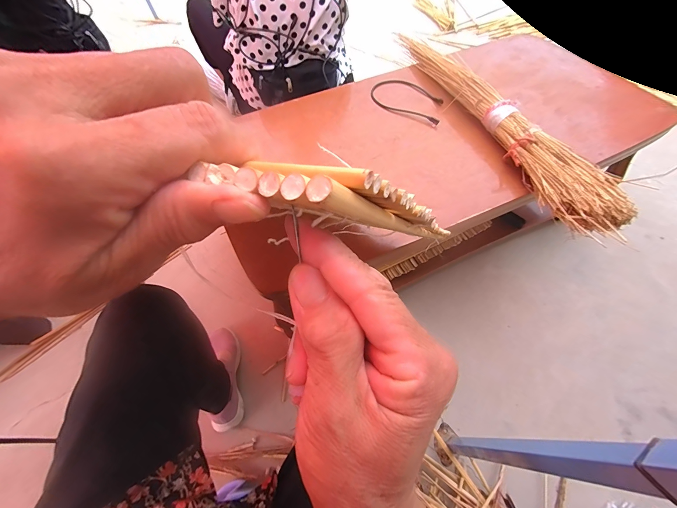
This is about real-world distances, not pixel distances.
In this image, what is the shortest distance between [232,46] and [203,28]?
0.742ft

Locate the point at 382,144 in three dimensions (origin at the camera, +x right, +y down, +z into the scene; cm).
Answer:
(11.2, -27.9, 73.4)

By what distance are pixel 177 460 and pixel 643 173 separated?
173.1 centimetres

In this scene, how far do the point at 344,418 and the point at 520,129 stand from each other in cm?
75.3

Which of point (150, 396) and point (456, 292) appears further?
point (456, 292)

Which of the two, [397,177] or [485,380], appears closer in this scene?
[397,177]

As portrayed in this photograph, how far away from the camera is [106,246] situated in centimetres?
9.2

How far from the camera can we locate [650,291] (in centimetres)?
85.5

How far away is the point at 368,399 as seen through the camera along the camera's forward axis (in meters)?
0.111

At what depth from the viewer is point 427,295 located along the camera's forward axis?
3.036ft

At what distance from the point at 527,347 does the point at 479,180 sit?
511mm

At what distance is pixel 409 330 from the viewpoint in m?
0.110

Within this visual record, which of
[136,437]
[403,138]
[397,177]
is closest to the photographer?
[136,437]

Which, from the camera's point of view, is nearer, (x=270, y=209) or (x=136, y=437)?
(x=270, y=209)

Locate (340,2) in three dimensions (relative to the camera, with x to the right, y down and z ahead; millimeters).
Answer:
(7, -727, 829)

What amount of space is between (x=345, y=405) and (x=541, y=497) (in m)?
0.842

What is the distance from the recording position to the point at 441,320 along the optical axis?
894 millimetres

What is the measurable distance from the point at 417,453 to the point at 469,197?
59.4 cm

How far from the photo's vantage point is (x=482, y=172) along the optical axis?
25.93 inches

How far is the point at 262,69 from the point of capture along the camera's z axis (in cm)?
89.3

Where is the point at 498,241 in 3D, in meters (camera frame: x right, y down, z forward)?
(0.509, -0.039, 0.912)

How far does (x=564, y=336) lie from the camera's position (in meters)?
0.812

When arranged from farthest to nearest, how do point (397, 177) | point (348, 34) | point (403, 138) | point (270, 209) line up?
point (348, 34) > point (403, 138) > point (397, 177) > point (270, 209)
